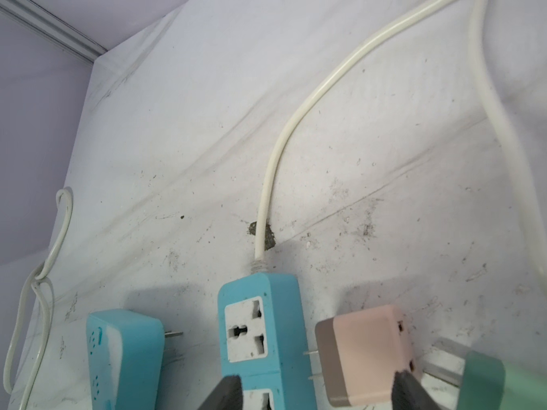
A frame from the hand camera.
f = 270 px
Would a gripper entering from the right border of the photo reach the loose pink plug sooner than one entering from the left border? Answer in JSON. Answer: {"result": "yes"}
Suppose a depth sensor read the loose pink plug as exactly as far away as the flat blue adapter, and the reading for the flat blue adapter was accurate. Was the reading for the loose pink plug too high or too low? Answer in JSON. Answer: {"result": "too high"}
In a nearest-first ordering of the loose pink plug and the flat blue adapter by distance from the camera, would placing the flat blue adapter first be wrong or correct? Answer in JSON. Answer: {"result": "wrong"}
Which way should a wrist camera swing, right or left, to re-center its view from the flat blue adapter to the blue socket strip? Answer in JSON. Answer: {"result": "right"}
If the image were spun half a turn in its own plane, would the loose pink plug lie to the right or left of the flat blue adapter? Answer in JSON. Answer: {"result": "left"}
